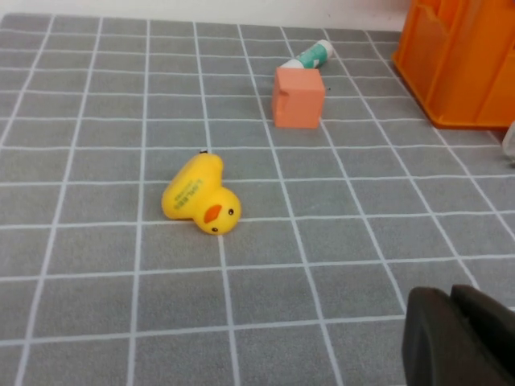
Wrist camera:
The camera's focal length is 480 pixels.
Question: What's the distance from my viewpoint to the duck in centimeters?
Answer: approximately 29.1 cm

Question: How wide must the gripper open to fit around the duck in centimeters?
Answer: approximately 4.4 cm

